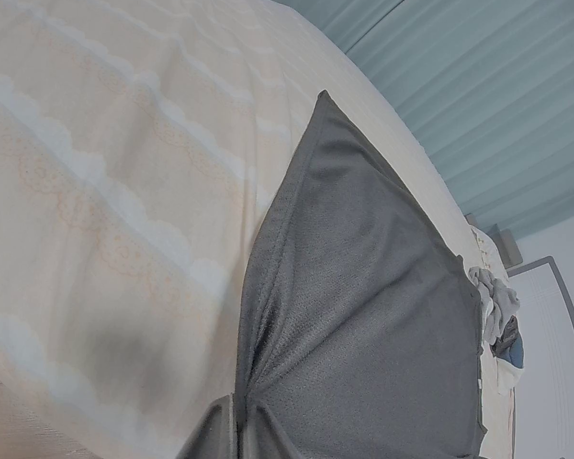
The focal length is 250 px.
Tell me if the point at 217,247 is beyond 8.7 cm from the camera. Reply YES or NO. YES
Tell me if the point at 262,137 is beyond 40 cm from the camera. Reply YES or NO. NO
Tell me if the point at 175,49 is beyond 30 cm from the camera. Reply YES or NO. NO
